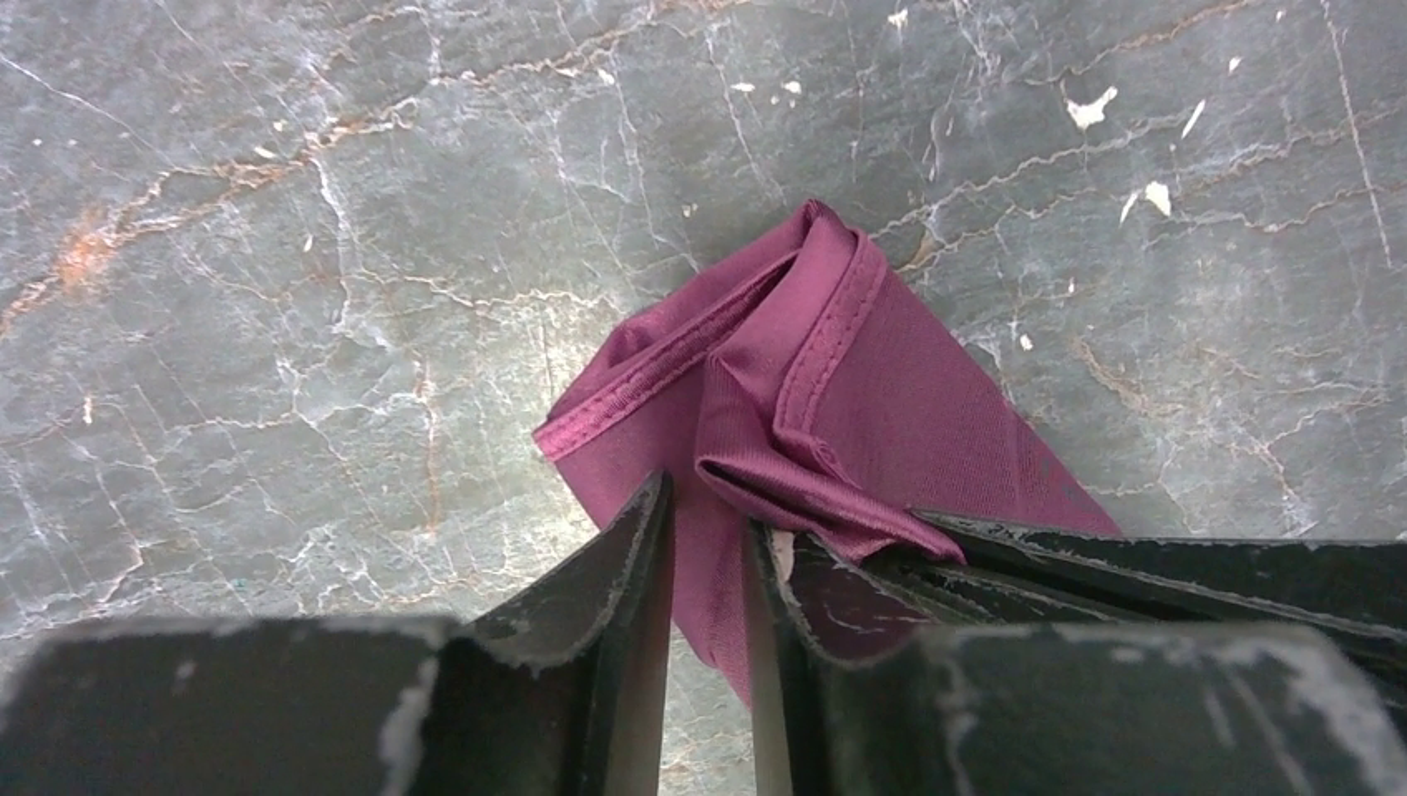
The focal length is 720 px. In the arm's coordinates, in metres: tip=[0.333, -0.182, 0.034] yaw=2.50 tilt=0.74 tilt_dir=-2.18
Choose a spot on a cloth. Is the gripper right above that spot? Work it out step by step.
Cloth: pixel (788, 388)
Spot straight below the gripper: (706, 483)
Gap right in the picture ≈ 0.016 m
Gap up in the picture ≈ 0.022 m
Picture right, in the arm's axes = (cos(yaw), sin(yaw)) = (cos(2.50), sin(2.50)) = (-0.801, 0.598)
Picture up, in the arm's axes = (-sin(yaw), cos(yaw)) = (-0.598, -0.801)
Move = gap right × picture right + gap up × picture up = 0.016 × (-0.801, 0.598) + 0.022 × (-0.598, -0.801) = (-0.026, -0.008) m
Target = tip + move = (0.333, -0.182) + (-0.026, -0.008) = (0.307, -0.190) m
Distance to move = √((-0.026)² + (-0.008)²) = 0.027 m
Lined up (within 0.02 m)? 0.027 ≥ 0.02, so no
